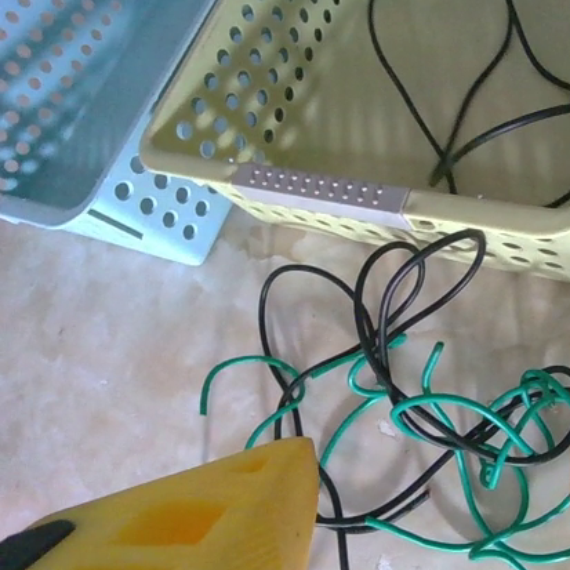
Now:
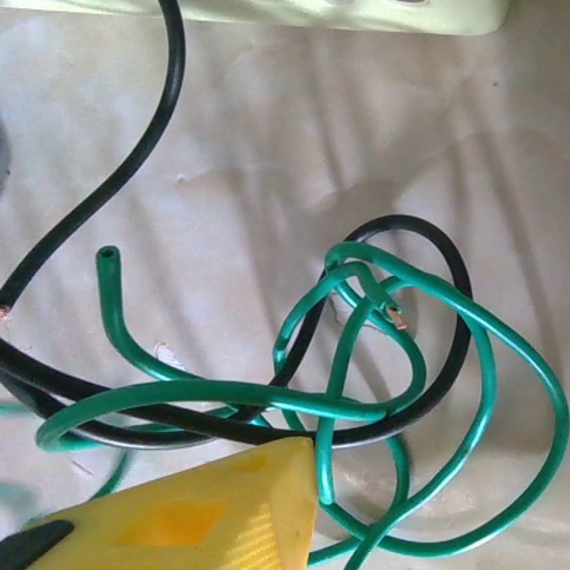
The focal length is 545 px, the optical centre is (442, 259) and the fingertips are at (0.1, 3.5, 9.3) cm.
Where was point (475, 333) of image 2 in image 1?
out of view
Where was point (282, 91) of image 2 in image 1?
[483, 297]
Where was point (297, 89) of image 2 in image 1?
[491, 297]
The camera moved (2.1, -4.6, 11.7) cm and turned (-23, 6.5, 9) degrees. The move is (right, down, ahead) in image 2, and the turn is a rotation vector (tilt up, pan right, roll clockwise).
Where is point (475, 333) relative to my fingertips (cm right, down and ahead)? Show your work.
Match in image 1: out of view, so can't triangulate
Depth by eye ≈ 11.0 cm
Right of the camera = (x - centre x) * depth / focal length = (475 - 442) * 11.0 / 545 = 0.7 cm
Down from the camera = (y - centre y) * depth / focal length = (333 - 259) * 11.0 / 545 = 1.5 cm
From the fingertips = (right, down, depth) - fingertips = (0.7, 1.5, 11.0) - (0.1, 3.5, 9.3) = (0.6, -2.0, 1.7) cm
Between the fingers? no
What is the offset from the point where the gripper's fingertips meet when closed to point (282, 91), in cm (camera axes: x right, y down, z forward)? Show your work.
Match in image 1: (483, 297)
Lens distortion: small
With the camera's turn undone = (483, 297) rotated by (23, -6.5, -9) degrees = (409, 70)
Disparity in x = 409 - 282 = 127 px
Pixels from centre = 409 - 442 = -33 px
Depth = (focal length * move right - pixels from centre * move ahead) / disparity = (545 * 2.1 - (-33) * 11.7) / 127 = (1144.5 - (-386.1)) / 127 = 1530.6 / 127 = 12.1 cm
Right of the camera = (x - centre x) * depth / focal length = (282 - 442) * 12.1 / 545 = -3.6 cm
Down from the camera = (y - centre y) * depth / focal length = (91 - 259) * 12.1 / 545 = -3.7 cm
From the fingertips = (right, down, depth) - fingertips = (-3.6, -3.7, 12.1) - (0.1, 3.5, 9.3) = (-3.7, -7.2, 2.8) cm
Between the fingers? no
